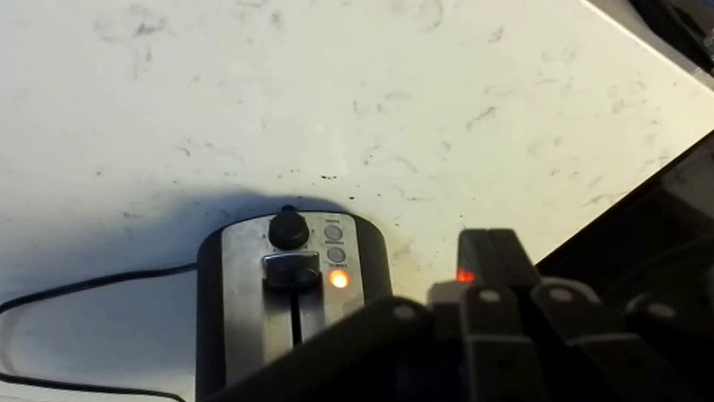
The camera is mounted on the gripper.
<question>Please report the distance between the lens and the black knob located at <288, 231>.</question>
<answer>43.2 centimetres.</answer>
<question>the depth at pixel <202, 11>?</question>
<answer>35.1 centimetres.</answer>
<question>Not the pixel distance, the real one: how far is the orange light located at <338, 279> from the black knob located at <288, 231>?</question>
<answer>4.9 centimetres.</answer>
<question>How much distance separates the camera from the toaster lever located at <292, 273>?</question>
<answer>42.9 centimetres.</answer>
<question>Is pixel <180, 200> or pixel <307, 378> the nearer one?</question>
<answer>Pixel <307, 378>.</answer>
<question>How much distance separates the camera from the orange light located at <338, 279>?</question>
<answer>42.8 centimetres.</answer>
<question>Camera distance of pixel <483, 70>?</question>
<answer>40.7 centimetres.</answer>
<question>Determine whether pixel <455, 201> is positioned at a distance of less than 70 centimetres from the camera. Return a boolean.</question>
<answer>True</answer>
